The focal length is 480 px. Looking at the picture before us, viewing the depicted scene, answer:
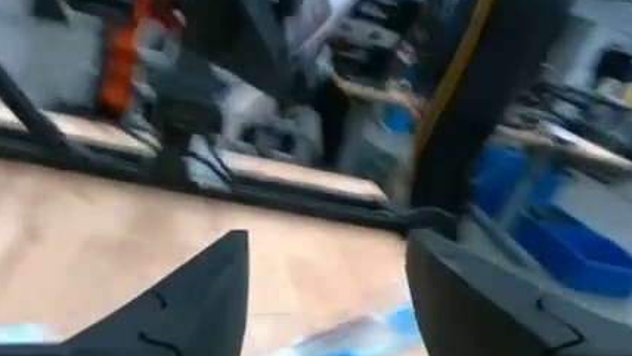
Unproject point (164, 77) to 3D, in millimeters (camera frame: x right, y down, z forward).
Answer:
(-185, -122, 565)

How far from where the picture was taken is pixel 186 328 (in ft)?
0.203

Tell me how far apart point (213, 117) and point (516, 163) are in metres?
2.992

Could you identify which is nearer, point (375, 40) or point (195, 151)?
point (375, 40)

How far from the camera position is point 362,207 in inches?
29.70

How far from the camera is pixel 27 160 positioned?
575 millimetres

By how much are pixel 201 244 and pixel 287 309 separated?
0.426ft

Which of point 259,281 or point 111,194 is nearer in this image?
point 259,281

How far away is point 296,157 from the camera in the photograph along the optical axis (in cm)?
246.2

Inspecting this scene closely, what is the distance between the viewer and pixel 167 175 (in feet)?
2.069

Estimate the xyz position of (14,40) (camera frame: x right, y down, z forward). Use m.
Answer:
(-2.190, -0.995, 3.261)

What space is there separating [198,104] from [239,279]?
51.9 centimetres

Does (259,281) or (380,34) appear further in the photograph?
(259,281)

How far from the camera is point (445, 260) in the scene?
0.090m

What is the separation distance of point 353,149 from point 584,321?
261.3 cm

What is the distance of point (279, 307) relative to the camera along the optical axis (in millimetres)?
496

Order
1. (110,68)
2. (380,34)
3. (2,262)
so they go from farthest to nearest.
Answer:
(110,68)
(2,262)
(380,34)

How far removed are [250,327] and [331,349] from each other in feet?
0.494

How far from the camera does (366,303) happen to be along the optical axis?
55.4 centimetres

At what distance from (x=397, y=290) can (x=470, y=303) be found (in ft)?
1.776

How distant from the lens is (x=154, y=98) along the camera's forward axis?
1.877 ft

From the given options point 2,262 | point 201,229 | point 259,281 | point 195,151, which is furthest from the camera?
point 195,151

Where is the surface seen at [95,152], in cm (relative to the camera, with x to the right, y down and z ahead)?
(-29.4, -3.3, 61.3)
